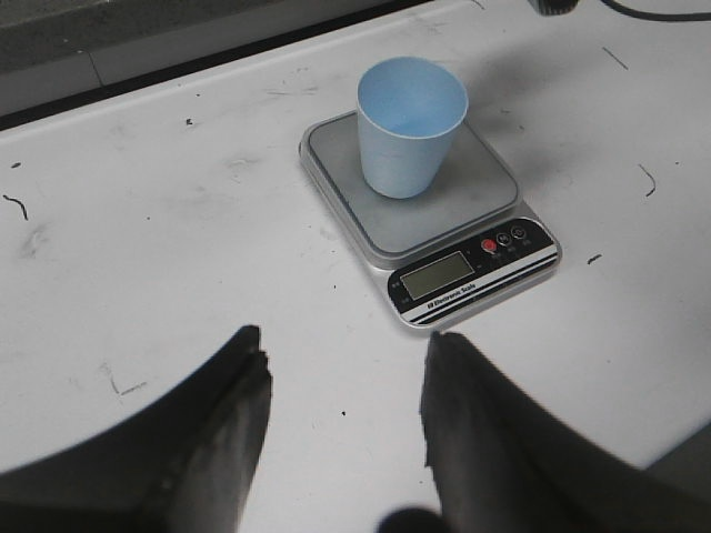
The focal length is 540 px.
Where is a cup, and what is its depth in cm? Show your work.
Location: (413, 102)
Edges: (412, 57), (412, 195)
Apparent size = 195 - 57 = 138 px
True size ≈ 9.9 cm
Depth = focal length * true size / apparent size = 540 * 9.9 / 138 = 38.7 cm
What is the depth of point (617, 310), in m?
0.42
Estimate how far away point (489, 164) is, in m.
0.45
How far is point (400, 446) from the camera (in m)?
0.36
